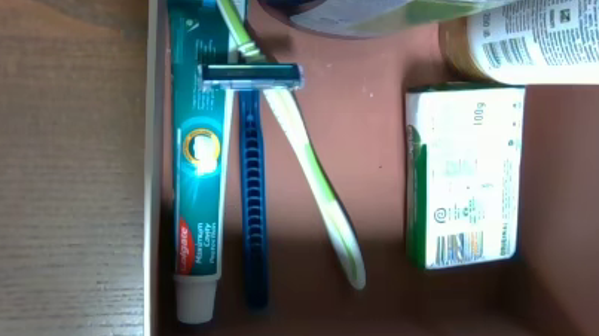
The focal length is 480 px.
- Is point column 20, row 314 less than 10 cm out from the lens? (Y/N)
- N
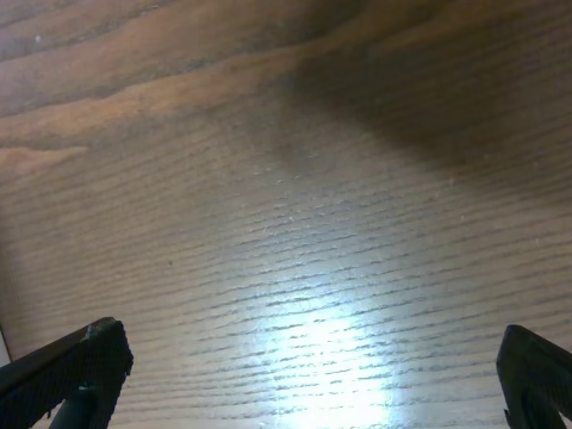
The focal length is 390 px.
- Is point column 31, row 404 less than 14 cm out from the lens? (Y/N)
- Y
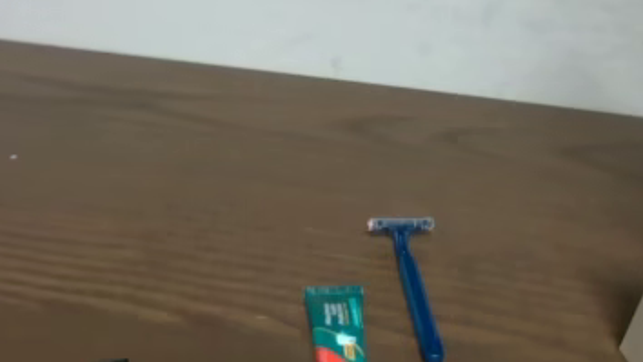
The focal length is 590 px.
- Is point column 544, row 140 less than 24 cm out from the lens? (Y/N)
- N
